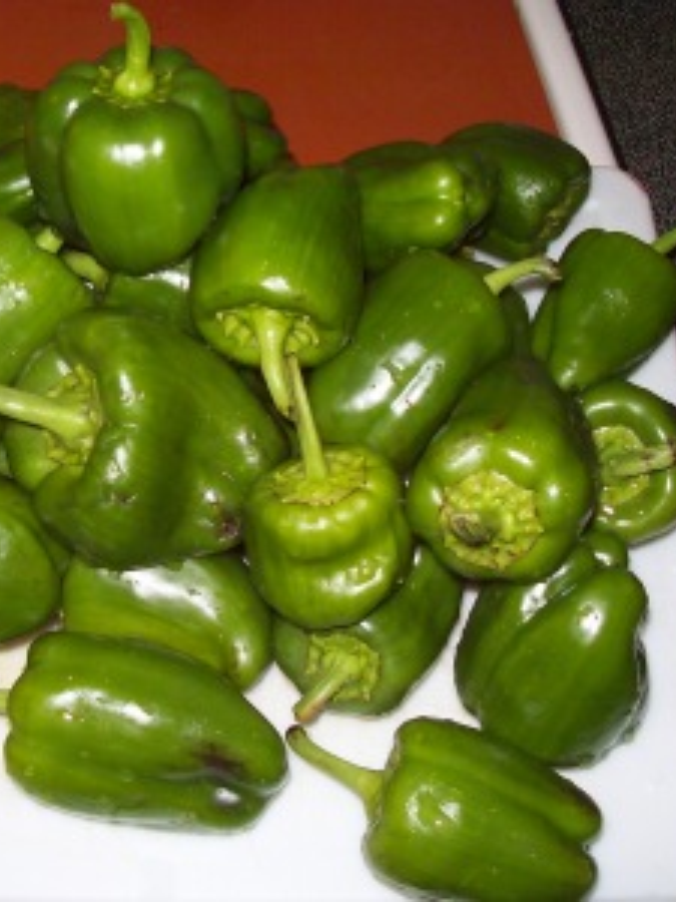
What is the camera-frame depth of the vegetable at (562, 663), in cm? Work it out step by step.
Edge pixels: (587, 533), (586, 764)
Physical size parallel to the image plane ≈ 9.3 cm
Size in pixels = sqrt((587 - 586)^2 + (764 - 533)^2) = 231 px
Focal length ≈ 1250 px
Depth = focal length * physical size / size in pixels = 1250 * 9.3 / 231 = 50.3 cm
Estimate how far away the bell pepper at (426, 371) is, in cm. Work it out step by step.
Edge pixels: (542, 258), (399, 472)
Physical size parallel to the image plane ≈ 10.4 cm
Size in pixels = sqrt((542 - 399)^2 + (472 - 258)^2) = 257 px
Depth = focal length * physical size / size in pixels = 1250 * 10.4 / 257 = 50.6 cm
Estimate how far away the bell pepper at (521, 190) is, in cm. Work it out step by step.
Edge pixels: (445, 139), (587, 196)
Physical size parallel to the image plane ≈ 7.5 cm
Size in pixels = sqrt((587 - 445)^2 + (196 - 139)^2) = 153 px
Depth = focal length * physical size / size in pixels = 1250 * 7.5 / 153 = 61.3 cm
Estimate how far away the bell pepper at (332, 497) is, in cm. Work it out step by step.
Edge pixels: (292, 356), (293, 625)
Physical size parallel to the image plane ≈ 10.0 cm
Size in pixels = sqrt((293 - 292)^2 + (625 - 356)^2) = 269 px
Depth = focal length * physical size / size in pixels = 1250 * 10.0 / 269 = 46.5 cm
